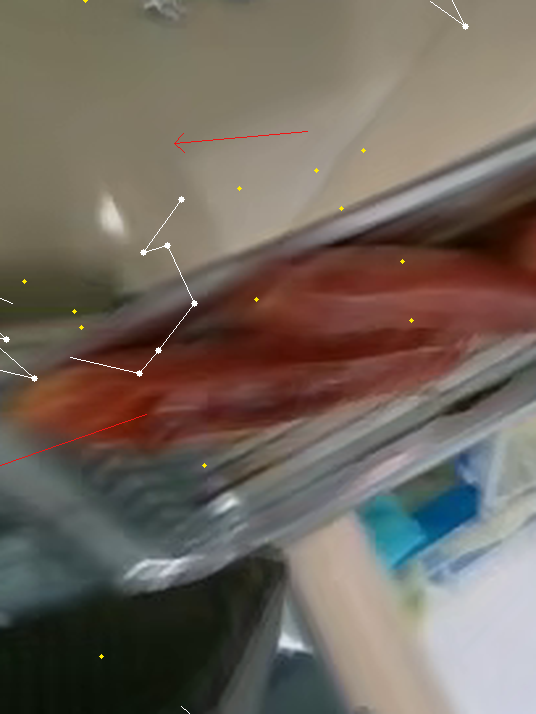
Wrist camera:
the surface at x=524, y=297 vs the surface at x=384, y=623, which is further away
The surface at x=384, y=623
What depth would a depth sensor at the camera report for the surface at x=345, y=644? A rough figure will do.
Approximately 28 centimetres
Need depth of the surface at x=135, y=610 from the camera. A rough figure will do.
Approximately 9 centimetres
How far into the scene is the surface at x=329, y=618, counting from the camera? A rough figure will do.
Approximately 28 centimetres
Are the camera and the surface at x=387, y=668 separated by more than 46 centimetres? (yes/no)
No
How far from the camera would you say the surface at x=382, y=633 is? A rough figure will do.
Approximately 28 centimetres
